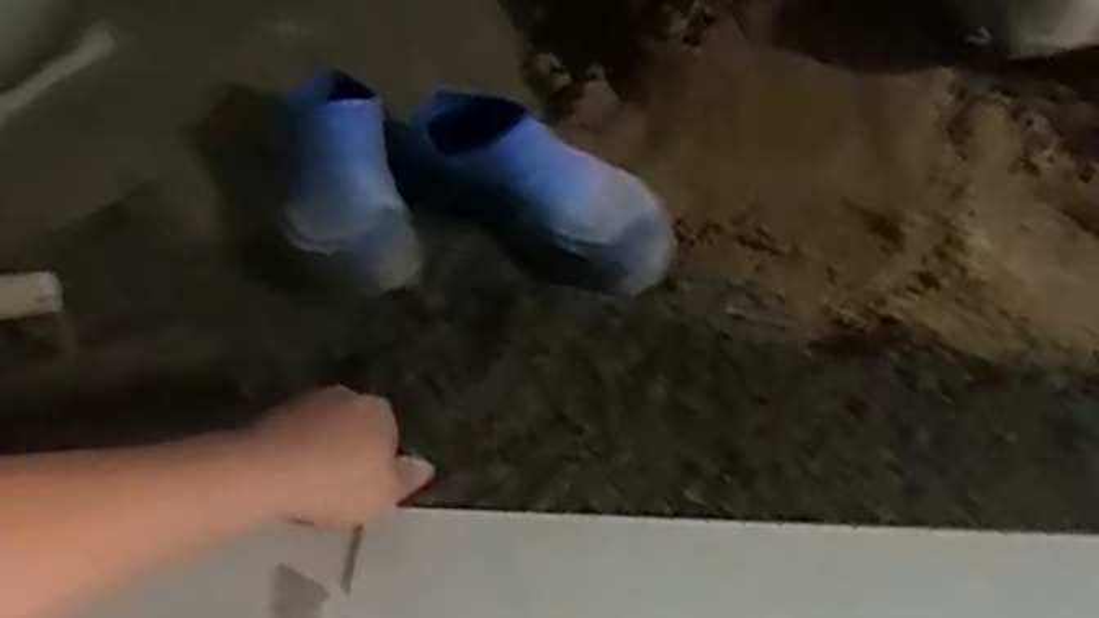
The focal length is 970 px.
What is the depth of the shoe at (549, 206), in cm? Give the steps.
Opposite edges: (389, 120), (665, 275)
Physical size parallel to the image plane: about 26.2 cm
Apparent size = sqrt((665 - 389)^2 + (275 - 120)^2) = 317 px
Distance from the camera = focal length * physical size / apparent size = 970 * 26.2 / 317 = 80.2 cm
